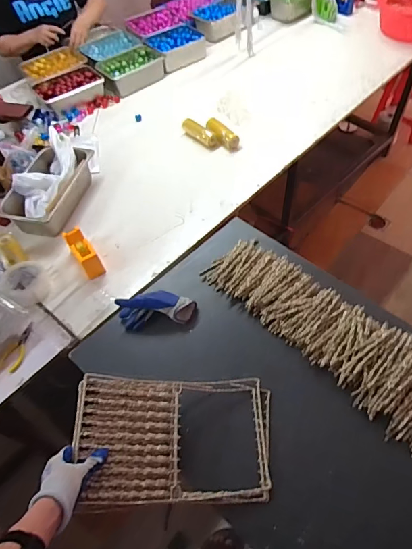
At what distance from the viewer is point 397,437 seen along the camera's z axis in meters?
0.766

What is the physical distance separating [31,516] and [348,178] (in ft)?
7.266

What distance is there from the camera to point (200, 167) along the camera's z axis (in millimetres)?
1329

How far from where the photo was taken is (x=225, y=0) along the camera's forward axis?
184.7cm

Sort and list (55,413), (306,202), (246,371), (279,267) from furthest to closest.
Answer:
(306,202) > (55,413) > (279,267) > (246,371)

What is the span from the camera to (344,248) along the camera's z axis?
198.7 cm

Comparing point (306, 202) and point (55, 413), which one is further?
point (306, 202)

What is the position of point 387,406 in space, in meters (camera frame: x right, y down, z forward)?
(0.369, 0.270, 0.777)

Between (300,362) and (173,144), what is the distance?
0.904m

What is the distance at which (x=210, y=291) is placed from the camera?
1022 millimetres

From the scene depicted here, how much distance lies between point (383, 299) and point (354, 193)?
29.46 inches

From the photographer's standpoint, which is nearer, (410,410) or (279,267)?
(410,410)

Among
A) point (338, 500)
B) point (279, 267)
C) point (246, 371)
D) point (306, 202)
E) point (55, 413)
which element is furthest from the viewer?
point (306, 202)

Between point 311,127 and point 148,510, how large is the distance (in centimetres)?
143.4

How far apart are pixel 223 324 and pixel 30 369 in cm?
45.4

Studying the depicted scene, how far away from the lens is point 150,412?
2.508 feet

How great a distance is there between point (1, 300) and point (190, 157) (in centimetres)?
73.8

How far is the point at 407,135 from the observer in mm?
2388

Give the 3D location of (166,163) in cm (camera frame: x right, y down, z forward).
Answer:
(-13.1, -37.4, 136.3)

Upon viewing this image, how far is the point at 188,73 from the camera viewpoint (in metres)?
1.703

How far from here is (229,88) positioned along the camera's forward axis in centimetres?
161.7

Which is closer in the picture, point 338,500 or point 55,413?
point 338,500

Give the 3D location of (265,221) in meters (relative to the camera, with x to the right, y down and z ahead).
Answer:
(0.275, -0.243, 1.802)
